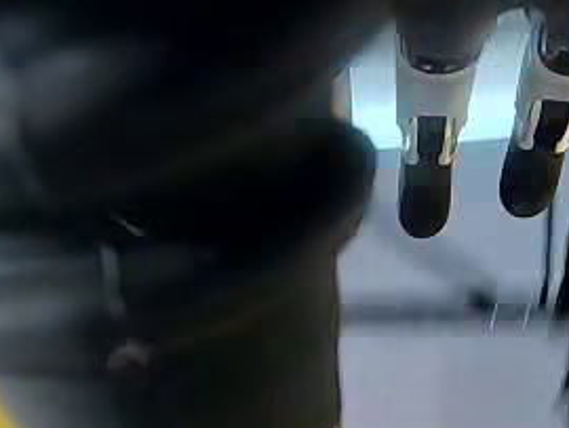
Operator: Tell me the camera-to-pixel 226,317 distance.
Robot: About 5.7 cm.
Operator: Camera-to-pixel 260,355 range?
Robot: About 6.1 cm.
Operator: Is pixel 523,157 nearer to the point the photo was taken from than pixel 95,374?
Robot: No.
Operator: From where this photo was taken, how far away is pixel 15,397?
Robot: About 6.3 cm.
